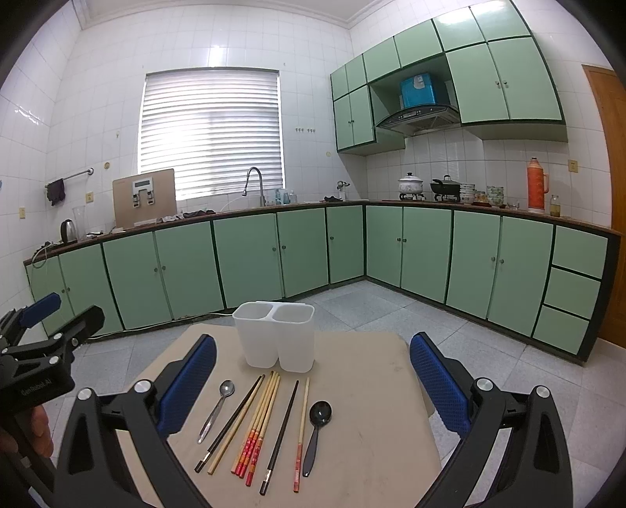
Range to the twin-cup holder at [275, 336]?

432 millimetres

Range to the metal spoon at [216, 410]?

339 millimetres

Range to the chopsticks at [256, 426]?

310 millimetres

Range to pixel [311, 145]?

2413 millimetres

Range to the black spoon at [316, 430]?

302 millimetres

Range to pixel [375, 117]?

1969 millimetres

